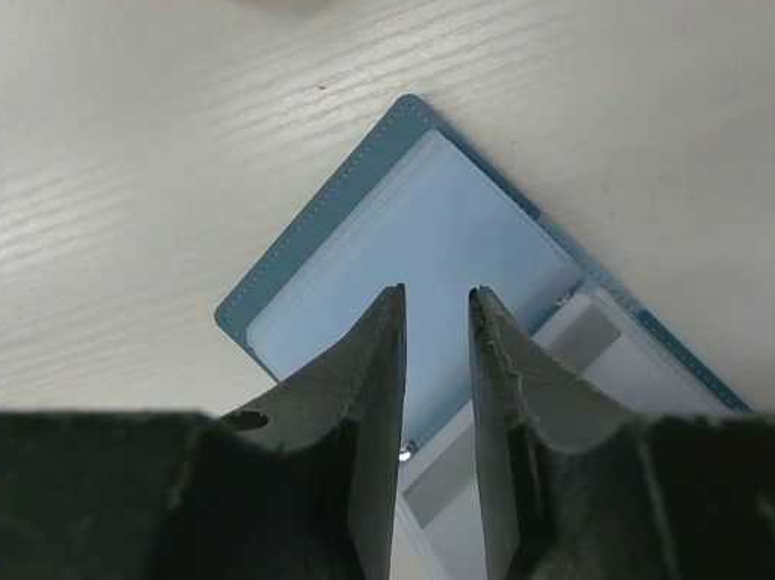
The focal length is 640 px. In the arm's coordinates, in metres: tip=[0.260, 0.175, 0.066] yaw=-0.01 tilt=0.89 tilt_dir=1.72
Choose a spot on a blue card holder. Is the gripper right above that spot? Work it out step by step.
Blue card holder: pixel (416, 220)
Where the gripper would land: (472, 276)
Offset right in the image ~ -0.016 m
Offset up in the image ~ 0.019 m
Image right, in the arm's axes = (cos(yaw), sin(yaw)) = (cos(-0.01), sin(-0.01)) = (1.000, -0.010)
Image up, in the arm's axes = (-sin(yaw), cos(yaw)) = (0.010, 1.000)
Move = offset right * image right + offset up * image up = -0.016 * (1.000, -0.010) + 0.019 * (0.010, 1.000) = (-0.016, 0.019) m
Target = tip + move = (0.260, 0.175) + (-0.016, 0.019) = (0.244, 0.194) m
Distance to move = sqrt((-0.016)**2 + 0.019**2) = 0.025 m
Lined up (within 0.02 m)? 0.025 >= 0.02, so no
